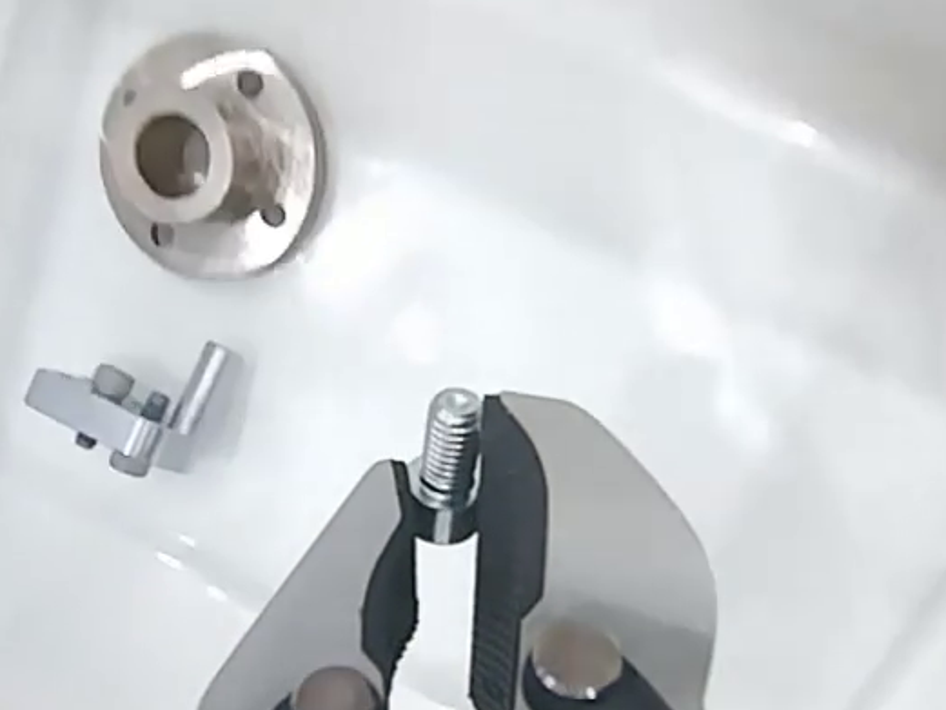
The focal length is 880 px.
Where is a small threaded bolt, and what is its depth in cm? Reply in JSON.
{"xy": [453, 427], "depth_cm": 11.7}
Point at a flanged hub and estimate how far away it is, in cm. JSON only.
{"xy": [213, 158], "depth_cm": 20.0}
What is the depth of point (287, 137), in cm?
21.1
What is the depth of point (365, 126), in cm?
21.1
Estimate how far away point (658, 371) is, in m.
0.214
